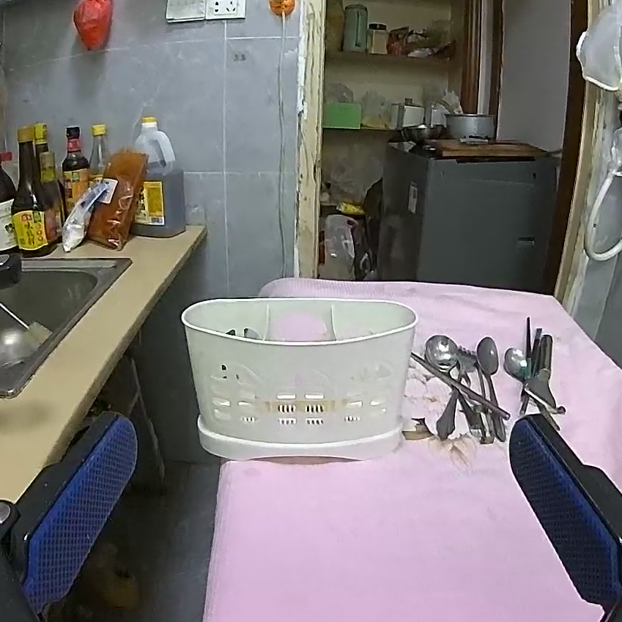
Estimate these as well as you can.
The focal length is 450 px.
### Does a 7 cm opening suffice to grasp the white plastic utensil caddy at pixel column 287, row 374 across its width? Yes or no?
no

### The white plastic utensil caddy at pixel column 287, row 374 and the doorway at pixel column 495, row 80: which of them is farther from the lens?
doorway

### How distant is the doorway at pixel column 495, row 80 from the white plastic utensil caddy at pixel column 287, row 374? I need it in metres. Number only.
1.985

